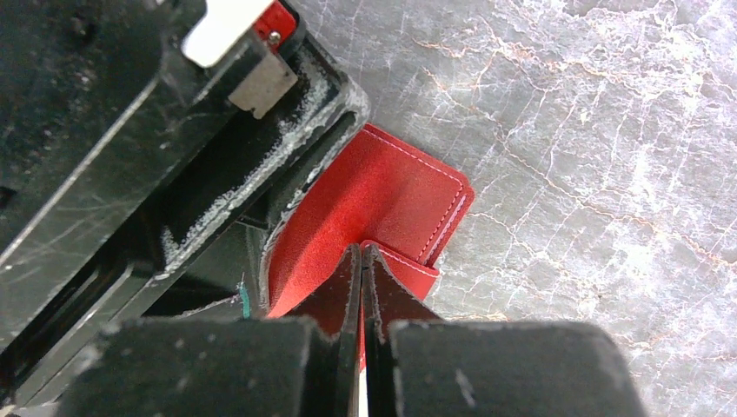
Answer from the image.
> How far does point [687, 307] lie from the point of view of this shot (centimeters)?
Somewhere near 20.2 cm.
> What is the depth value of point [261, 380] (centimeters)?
About 3.1 cm.
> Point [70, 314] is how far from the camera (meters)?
0.071 m or so.
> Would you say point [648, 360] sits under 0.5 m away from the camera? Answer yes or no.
yes
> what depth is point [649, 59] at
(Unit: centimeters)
Close to 16.6 cm.
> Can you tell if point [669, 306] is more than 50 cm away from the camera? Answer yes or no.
no
